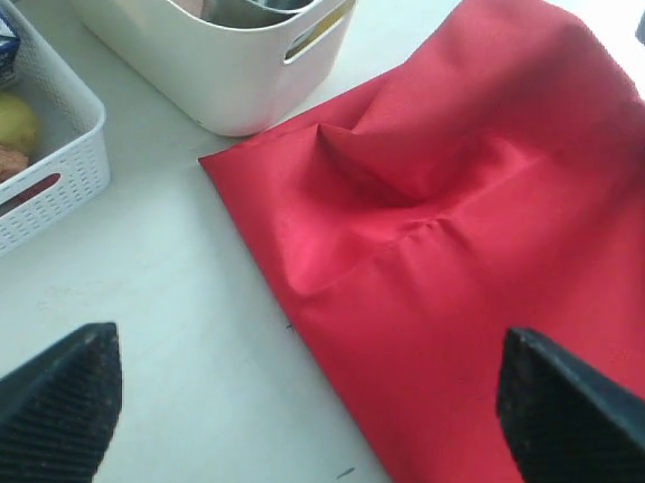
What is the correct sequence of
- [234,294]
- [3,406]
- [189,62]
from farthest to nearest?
1. [234,294]
2. [189,62]
3. [3,406]

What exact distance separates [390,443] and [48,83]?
35.6cm

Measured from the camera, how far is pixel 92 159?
1.249 ft

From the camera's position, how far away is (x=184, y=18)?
0.34 meters

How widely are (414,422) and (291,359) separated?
0.10 meters

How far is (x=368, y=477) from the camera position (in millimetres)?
385

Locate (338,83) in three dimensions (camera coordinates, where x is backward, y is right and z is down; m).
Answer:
(-0.509, 0.015, -0.148)

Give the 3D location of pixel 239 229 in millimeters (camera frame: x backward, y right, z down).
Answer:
(-431, -66, -9)

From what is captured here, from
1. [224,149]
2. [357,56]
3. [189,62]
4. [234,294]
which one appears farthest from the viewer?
[357,56]

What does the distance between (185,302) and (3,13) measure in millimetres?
240

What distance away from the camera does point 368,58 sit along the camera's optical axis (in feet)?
1.73

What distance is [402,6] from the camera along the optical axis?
559 mm

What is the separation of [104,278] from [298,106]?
0.22 metres

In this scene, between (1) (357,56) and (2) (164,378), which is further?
(1) (357,56)

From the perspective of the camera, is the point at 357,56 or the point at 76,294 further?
the point at 357,56

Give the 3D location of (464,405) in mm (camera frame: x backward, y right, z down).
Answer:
(-370, 92, 107)

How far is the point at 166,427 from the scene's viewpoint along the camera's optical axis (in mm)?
374

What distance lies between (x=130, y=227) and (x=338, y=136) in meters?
0.17

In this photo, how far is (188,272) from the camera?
0.42 meters

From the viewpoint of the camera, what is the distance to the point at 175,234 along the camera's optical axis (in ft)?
1.40

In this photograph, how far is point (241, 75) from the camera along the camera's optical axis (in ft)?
1.23

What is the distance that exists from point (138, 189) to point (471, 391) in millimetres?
289

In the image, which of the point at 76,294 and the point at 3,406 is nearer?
the point at 3,406
